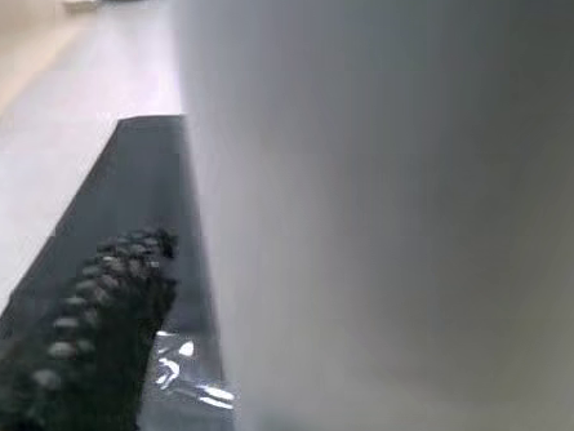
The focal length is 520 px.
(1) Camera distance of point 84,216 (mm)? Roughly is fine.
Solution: 333 mm.
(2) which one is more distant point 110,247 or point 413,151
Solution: Point 110,247.
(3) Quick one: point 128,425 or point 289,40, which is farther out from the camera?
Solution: Point 128,425.
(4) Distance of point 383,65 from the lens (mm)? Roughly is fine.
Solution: 41 mm.
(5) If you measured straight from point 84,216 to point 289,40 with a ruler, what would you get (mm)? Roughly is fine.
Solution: 320 mm.
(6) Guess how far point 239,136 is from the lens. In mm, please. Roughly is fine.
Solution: 53 mm.
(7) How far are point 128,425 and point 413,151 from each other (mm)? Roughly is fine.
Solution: 55 mm.
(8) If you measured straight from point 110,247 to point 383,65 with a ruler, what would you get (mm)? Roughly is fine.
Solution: 62 mm.
